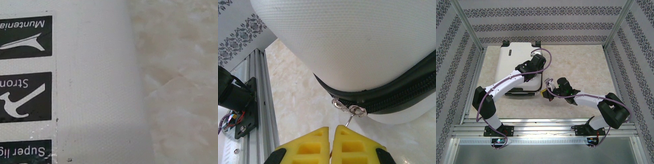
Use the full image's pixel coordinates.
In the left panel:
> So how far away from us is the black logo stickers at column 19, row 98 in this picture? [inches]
Its depth is about 4.9 in.
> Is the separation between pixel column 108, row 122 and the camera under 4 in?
no
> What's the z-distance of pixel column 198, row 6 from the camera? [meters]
0.397 m from the camera.
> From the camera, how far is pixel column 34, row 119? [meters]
About 0.121 m.
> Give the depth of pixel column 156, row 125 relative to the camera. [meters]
That's 0.315 m.
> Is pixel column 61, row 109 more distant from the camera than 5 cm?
yes
